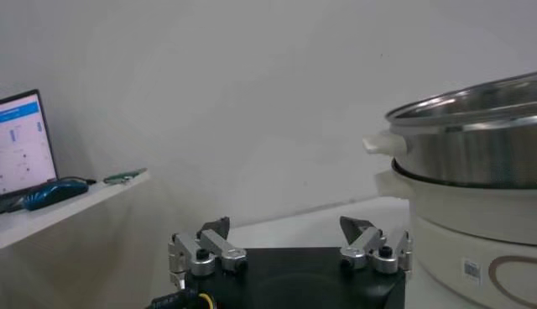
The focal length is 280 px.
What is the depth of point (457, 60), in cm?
59.7
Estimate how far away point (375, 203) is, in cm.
64.8
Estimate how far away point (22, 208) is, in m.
0.521
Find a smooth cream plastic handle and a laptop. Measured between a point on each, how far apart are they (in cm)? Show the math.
Smooth cream plastic handle: pixel (384, 143), depth ≈ 34.4 cm
Laptop: pixel (27, 159), depth ≈ 69.1 cm
Difference across the image ≈ 76.0 cm
Depth difference = 69.1 - 34.4 = 34.7 cm
Straight-line distance = √(difference across the image² + depth difference²) = √(76.0² + 34.7²) = 83.5 cm
